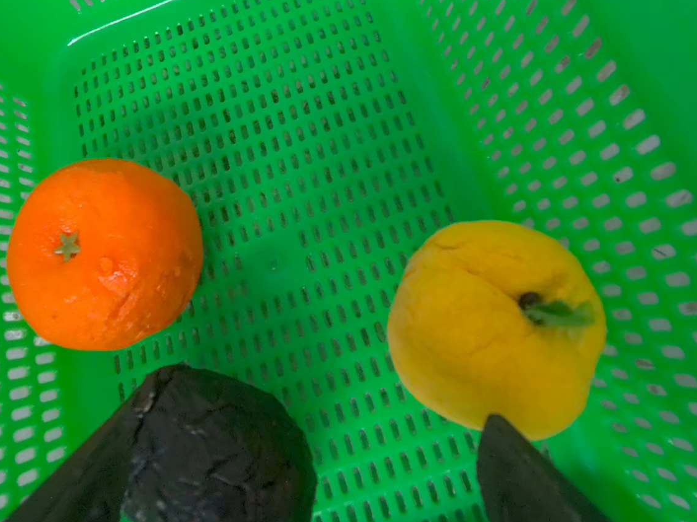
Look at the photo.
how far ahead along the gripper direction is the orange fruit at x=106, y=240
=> 6.7 centimeters.
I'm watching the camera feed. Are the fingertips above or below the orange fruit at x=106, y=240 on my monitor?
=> Below.
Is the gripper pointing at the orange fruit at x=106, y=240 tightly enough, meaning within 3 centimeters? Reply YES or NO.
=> NO.
